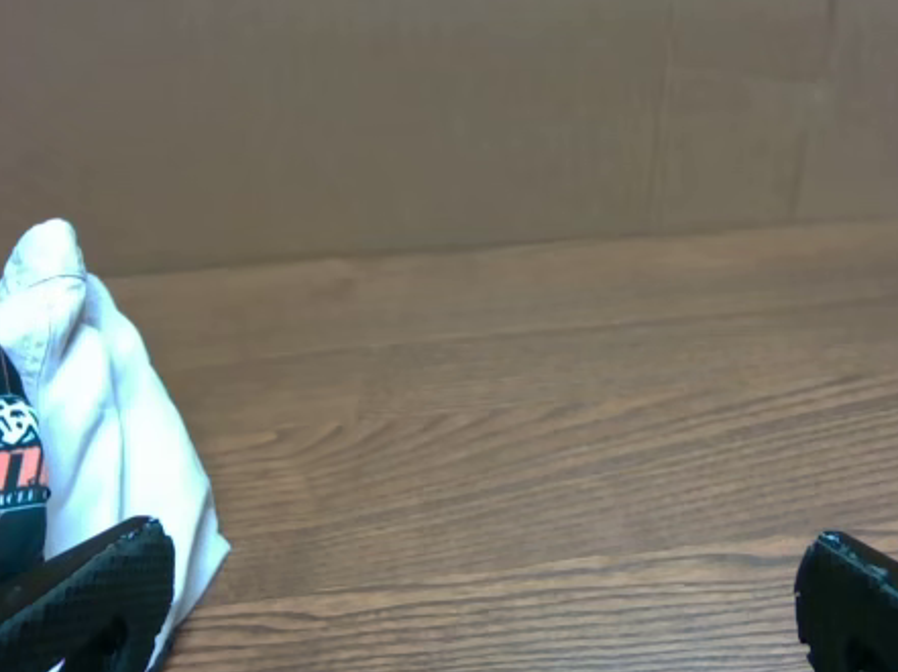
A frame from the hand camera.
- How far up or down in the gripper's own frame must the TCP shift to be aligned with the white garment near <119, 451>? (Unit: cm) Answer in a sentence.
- Move 11.7 cm down.
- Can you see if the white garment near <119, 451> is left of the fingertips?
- Yes
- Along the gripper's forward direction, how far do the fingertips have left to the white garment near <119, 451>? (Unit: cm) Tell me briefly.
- Estimated 17.7 cm.
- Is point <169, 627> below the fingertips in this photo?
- Yes.
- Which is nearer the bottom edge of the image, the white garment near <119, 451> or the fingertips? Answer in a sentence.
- The fingertips are nearer the bottom of the image than the white garment near <119, 451>.
